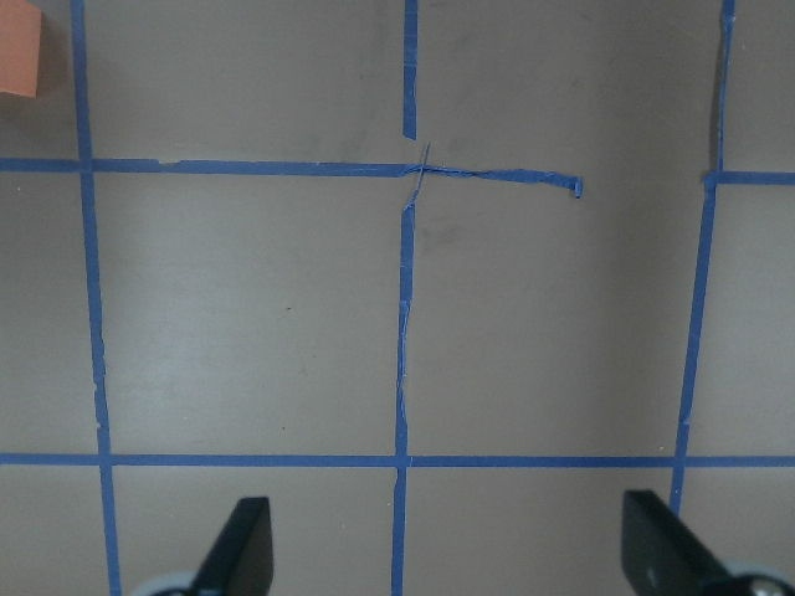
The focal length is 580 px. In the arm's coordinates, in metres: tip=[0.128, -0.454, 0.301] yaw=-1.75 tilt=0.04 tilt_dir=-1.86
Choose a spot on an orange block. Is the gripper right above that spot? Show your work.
Orange block: at (29, 31)
Where the gripper would land: (404, 331)
Offset right in the image ≈ -0.260 m
Offset up in the image ≈ 0.226 m
Image right, in the arm's axes = (cos(yaw), sin(yaw)) = (cos(-1.75), sin(-1.75)) = (-0.178, -0.984)
Image up, in the arm's axes = (-sin(yaw), cos(yaw)) = (0.984, -0.178)
Move = offset right * image right + offset up * image up = -0.260 * (-0.178, -0.984) + 0.226 * (0.984, -0.178) = (0.269, 0.216) m
Target = tip + move = (0.128, -0.454) + (0.269, 0.216) = (0.397, -0.238) m
Length of the move = sqrt(0.269^2 + 0.216^2) = 0.345 m
Lined up (within 0.02 m)? 0.345 >= 0.02, so no
